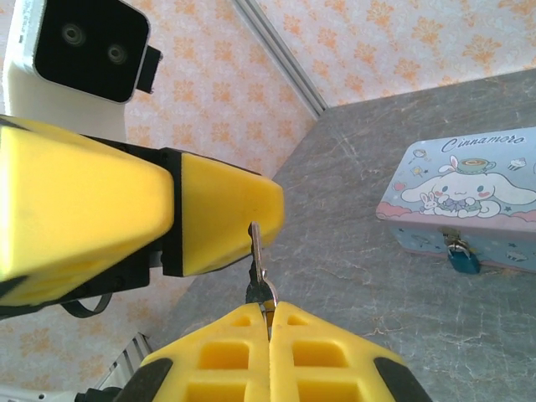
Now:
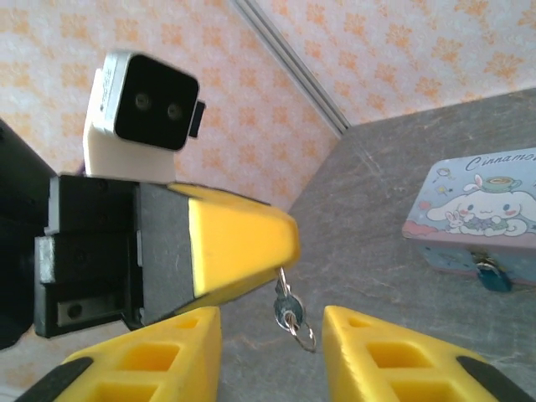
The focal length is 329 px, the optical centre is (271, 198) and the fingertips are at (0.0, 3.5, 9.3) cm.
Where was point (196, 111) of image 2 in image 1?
[146, 57]
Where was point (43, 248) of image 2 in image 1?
out of view
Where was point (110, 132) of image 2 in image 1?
[31, 70]
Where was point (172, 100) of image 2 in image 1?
[114, 40]
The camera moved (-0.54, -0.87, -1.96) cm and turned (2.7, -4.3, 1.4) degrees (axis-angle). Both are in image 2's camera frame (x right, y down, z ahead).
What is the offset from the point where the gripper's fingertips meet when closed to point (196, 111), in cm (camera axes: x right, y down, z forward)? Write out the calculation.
In image 1: (146, 57)
Lens distortion: small
Without the rotation = (146, 57) rotated by (-2.7, 4.3, -1.4) degrees = (172, 81)
Parallax in y = 81 − 111 = -30 px
Pixels from centre = 81 − 198 = -117 px
Depth = (focal length × move down − pixels from centre × move ahead) / parallax = (329 × (-0.87) − (-117) × (-1.96)) / (-30) = (-286.23 − 229.32) / (-30) = -515.55 / (-30) = 17.2 cm
Right of the camera = (x − centre x) × depth / focal length = (196 − 271) × 17.2 / 329 = -3.9 cm
Down from the camera = (y − centre y) × depth / focal length = (111 − 198) × 17.2 / 329 = -4.5 cm
From the fingertips = (right, down, depth) − fingertips = (-3.9, -4.5, 17.2) − (0.0, 3.5, 9.3) = (-3.9, -8.0, 7.9) cm
Would closing now pinch that exact spot? no
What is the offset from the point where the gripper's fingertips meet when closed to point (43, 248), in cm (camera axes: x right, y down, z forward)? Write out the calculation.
In image 1: out of view, so can't triangulate
Depth ≈ 13.2 cm
Right of the camera ≈ -9.3 cm
Down from the camera ≈ 2.0 cm
From the fingertips = (right, down, depth) − fingertips = (-9.3, 2.0, 13.2) − (0.0, 3.5, 9.3) = (-9.3, -1.5, 3.9) cm
Would closing now pinch that exact spot? no
